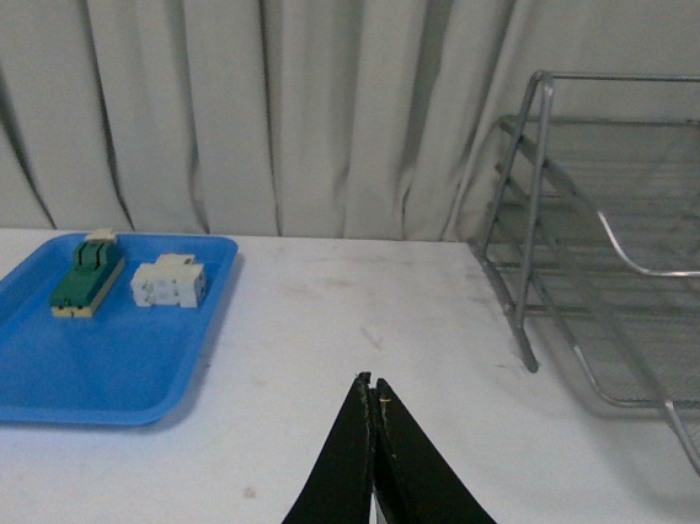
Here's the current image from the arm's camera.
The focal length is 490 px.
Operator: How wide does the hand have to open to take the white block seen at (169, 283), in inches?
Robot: ~3.3 inches
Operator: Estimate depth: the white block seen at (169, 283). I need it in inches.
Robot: ~21.9 inches
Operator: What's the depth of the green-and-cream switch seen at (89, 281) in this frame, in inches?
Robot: ~22.5 inches
